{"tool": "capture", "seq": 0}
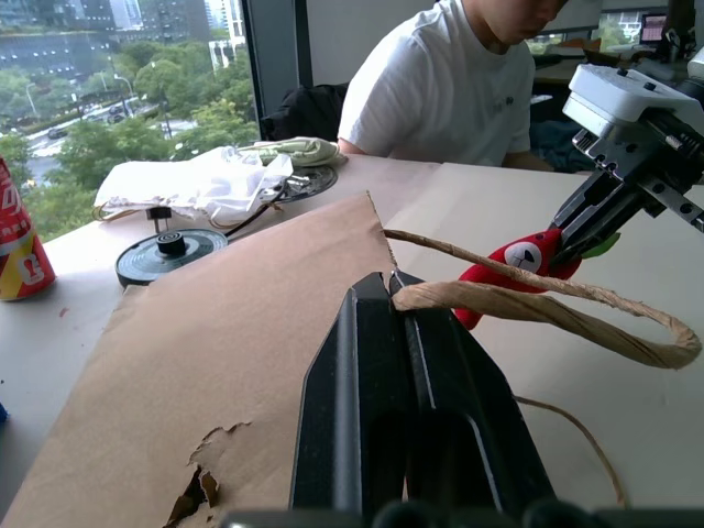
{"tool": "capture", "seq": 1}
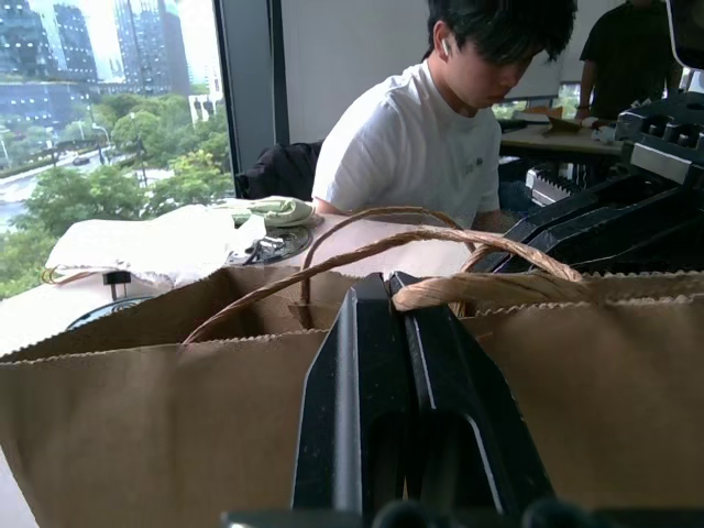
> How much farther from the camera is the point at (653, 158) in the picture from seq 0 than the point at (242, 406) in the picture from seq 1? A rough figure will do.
99 millimetres
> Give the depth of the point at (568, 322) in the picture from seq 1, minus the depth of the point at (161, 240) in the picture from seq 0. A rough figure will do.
-362 millimetres
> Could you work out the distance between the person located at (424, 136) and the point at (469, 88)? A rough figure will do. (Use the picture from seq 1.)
115 millimetres
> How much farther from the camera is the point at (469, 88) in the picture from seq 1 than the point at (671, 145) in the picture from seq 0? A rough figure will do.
574 millimetres
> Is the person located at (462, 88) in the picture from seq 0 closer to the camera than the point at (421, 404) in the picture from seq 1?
no
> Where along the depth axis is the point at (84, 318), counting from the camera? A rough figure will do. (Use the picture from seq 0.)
393 millimetres
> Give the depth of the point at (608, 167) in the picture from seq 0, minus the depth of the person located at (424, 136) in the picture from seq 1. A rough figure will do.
-601 millimetres
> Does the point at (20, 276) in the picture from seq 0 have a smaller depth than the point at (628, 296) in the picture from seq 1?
no
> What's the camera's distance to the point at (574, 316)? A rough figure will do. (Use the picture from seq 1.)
85 millimetres
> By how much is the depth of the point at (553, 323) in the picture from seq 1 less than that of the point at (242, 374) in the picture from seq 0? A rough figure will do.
42 millimetres
